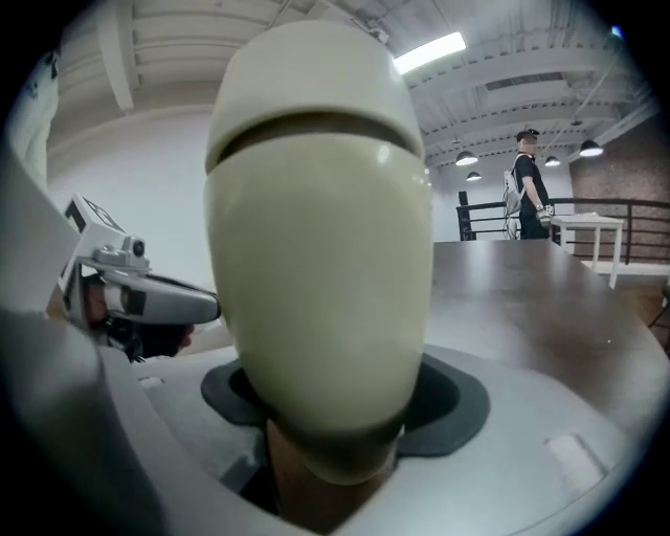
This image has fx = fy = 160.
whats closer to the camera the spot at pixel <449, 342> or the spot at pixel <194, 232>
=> the spot at pixel <449, 342>
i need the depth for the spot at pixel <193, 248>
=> 1125 mm
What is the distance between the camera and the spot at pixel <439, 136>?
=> 2686 mm
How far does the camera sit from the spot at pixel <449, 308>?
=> 235 mm
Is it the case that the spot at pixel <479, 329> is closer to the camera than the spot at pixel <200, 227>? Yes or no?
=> yes
